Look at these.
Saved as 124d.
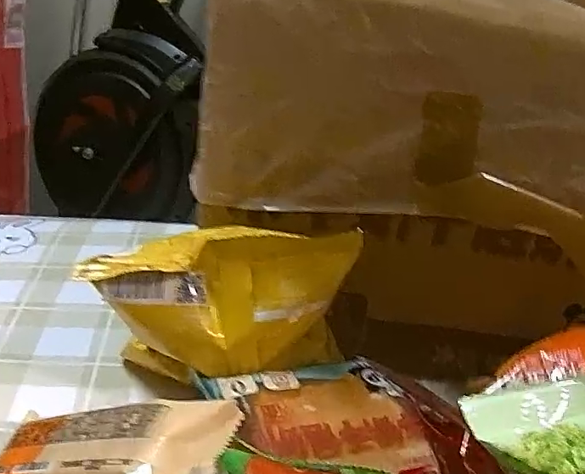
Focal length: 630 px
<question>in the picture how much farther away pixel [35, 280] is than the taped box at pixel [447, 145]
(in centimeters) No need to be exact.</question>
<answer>By about 12 cm.</answer>
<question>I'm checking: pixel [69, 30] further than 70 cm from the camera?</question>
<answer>Yes</answer>
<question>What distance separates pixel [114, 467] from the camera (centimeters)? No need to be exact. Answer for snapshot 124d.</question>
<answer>Roughly 19 cm.</answer>
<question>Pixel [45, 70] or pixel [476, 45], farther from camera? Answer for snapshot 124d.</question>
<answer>Pixel [45, 70] lies farther out.</answer>
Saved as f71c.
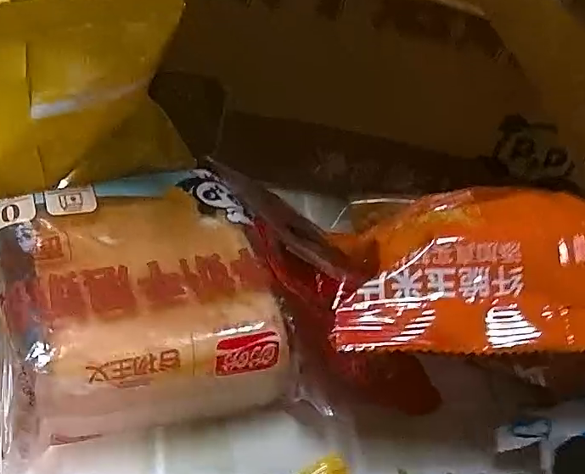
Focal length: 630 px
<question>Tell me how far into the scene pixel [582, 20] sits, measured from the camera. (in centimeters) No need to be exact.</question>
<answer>22 cm or so.</answer>
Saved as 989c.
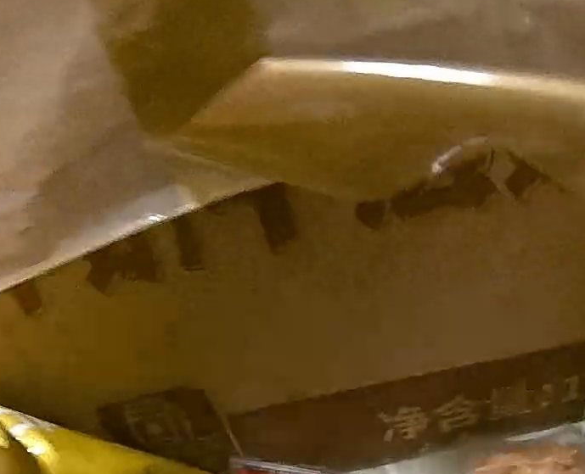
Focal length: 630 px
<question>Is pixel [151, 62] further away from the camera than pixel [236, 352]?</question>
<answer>No</answer>
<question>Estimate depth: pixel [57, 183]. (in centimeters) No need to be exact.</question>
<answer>I'd estimate 11 cm.</answer>
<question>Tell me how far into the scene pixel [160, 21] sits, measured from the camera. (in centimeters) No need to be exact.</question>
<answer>Close to 10 cm.</answer>
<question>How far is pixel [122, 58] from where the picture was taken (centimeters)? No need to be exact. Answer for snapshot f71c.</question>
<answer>Estimated at 18 cm.</answer>
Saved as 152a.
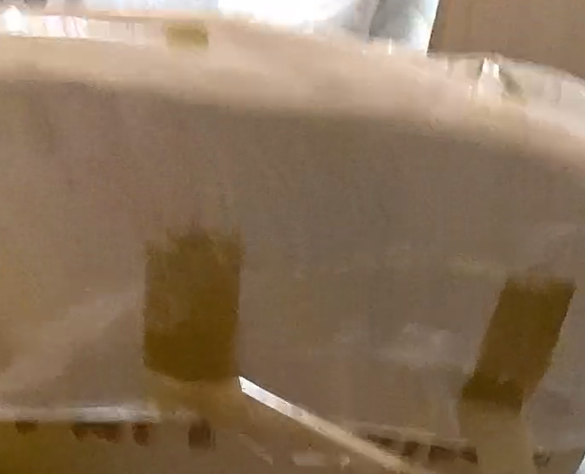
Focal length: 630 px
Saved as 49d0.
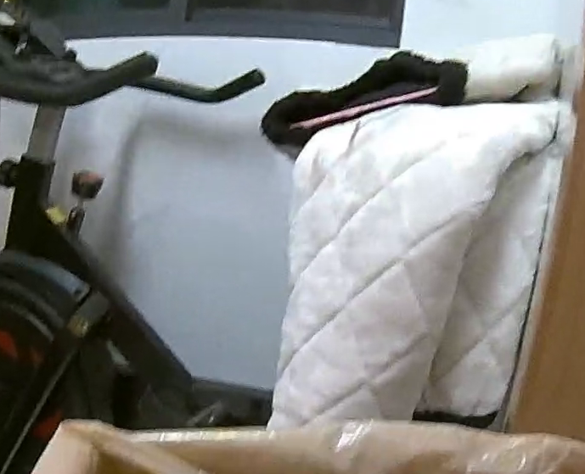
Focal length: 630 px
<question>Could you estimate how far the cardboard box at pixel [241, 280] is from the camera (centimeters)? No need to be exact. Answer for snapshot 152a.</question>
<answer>The camera is 17 cm from the cardboard box at pixel [241, 280].</answer>
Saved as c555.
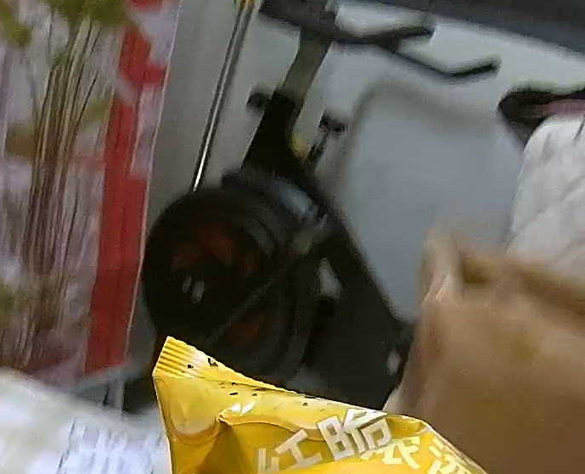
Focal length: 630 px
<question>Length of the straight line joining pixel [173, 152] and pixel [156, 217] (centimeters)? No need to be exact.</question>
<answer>That's roughly 15 cm.</answer>
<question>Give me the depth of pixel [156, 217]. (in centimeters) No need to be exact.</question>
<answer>Depth: 142 cm.</answer>
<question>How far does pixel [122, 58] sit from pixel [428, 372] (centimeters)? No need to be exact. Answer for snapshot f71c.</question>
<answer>Best guess: 14 cm.</answer>
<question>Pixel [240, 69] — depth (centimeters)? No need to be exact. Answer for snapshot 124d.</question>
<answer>The depth is 30 cm.</answer>
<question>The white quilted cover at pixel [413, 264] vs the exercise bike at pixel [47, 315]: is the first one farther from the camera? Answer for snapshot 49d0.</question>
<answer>No</answer>
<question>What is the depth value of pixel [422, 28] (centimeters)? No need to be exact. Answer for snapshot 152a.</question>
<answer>Roughly 71 cm from the viewpoint.</answer>
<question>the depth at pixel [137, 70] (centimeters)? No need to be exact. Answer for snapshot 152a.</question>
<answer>It's roughly 15 cm from the lens.</answer>
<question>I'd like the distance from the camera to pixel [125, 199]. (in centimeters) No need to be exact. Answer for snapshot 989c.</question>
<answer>Maybe 12 cm.</answer>
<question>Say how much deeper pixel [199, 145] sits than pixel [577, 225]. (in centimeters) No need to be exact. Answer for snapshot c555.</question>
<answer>Something like 71 cm.</answer>
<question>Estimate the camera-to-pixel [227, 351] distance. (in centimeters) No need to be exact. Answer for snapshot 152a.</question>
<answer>Maybe 18 cm.</answer>
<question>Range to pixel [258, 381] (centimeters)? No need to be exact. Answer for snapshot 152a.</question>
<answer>Roughly 19 cm from the viewpoint.</answer>
